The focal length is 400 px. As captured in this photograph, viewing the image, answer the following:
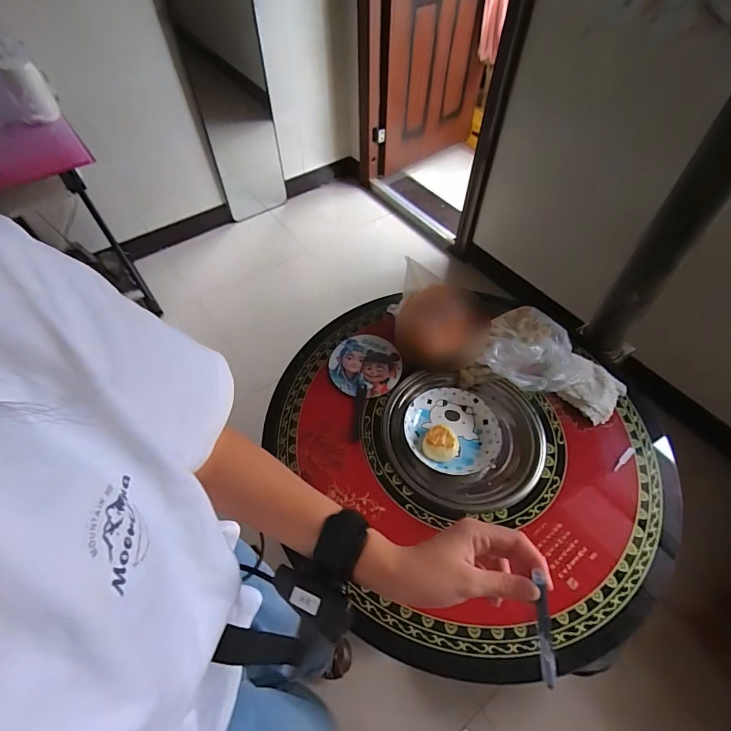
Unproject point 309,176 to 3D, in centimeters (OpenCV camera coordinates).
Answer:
(-30.3, -101.9, 213.8)

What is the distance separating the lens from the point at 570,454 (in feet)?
2.410

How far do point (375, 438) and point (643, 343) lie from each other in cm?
115.3

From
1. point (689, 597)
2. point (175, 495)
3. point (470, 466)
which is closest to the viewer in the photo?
point (175, 495)

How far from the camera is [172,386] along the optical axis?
287 mm

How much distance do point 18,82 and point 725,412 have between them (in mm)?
2483

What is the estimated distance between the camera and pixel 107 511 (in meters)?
0.200

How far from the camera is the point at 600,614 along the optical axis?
0.597 m

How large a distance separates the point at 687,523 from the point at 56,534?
1.667 meters

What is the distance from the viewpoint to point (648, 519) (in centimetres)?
67.2

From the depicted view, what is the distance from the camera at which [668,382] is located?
1406 mm

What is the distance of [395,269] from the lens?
202.0 cm

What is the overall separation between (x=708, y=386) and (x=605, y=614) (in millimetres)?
1122

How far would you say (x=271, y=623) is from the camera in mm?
497

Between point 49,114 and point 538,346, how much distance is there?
159.3cm

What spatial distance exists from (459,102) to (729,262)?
1534mm

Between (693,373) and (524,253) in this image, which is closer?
(693,373)

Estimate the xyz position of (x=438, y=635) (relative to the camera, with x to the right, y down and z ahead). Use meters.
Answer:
(0.108, 0.397, 0.584)

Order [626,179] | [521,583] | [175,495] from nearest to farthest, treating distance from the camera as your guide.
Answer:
[175,495], [521,583], [626,179]

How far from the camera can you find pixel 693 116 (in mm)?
1141

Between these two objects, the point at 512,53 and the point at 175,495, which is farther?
the point at 512,53

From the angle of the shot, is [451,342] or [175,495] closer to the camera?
[175,495]

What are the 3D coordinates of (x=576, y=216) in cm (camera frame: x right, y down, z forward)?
(81.3, -57.2, 152.9)
